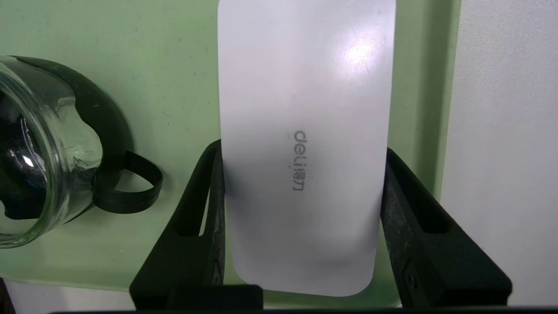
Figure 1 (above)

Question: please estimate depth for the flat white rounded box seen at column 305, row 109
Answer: 9.5 cm

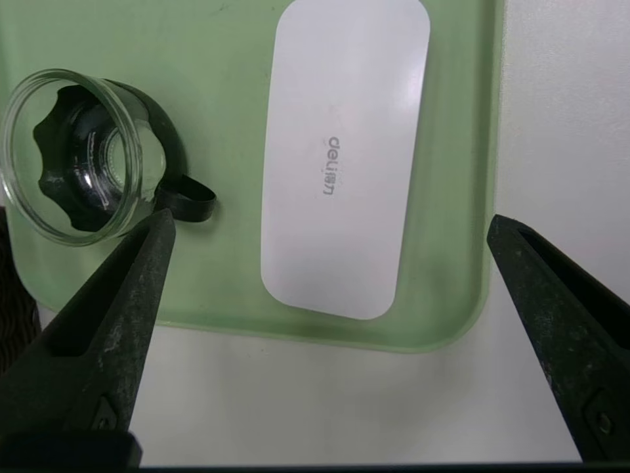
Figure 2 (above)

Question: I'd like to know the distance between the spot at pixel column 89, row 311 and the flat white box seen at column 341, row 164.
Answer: 11.4 cm

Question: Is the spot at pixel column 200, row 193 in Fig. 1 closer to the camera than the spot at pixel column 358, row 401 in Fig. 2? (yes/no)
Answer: yes

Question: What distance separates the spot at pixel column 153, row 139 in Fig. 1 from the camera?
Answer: 14.3 cm

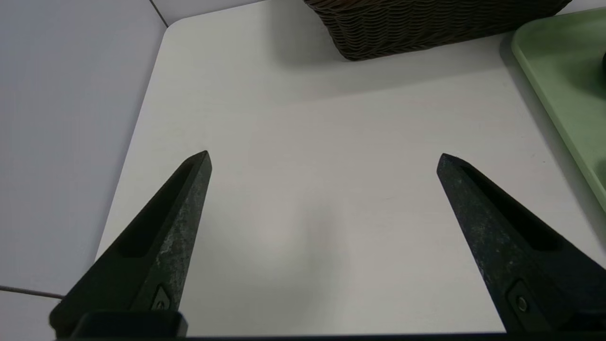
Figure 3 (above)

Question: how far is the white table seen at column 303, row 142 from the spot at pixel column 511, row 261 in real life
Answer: 24.2 cm

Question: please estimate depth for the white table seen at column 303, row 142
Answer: 30.8 cm

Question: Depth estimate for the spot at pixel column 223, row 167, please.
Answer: 31.3 cm

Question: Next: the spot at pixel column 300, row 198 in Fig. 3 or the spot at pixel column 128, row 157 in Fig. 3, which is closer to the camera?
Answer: the spot at pixel column 300, row 198 in Fig. 3

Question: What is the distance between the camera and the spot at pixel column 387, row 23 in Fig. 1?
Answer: 8.5 cm

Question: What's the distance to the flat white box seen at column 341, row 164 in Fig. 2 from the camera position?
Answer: 17.0 cm

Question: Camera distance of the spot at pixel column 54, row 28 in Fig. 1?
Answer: 13.5 cm

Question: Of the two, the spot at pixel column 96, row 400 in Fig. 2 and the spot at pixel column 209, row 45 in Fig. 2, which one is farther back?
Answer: the spot at pixel column 209, row 45 in Fig. 2

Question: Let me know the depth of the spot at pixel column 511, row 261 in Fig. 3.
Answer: 7.7 cm

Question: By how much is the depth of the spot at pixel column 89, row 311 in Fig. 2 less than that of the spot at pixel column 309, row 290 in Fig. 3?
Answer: 15.7 cm

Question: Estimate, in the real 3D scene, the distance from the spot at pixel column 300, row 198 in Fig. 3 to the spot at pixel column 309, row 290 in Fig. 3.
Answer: 8.0 cm

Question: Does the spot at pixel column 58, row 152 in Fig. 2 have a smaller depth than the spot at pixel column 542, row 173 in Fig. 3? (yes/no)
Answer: yes

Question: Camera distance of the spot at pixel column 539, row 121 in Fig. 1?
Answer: 11.5 cm

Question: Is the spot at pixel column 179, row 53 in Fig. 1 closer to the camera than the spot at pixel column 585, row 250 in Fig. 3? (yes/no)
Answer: yes

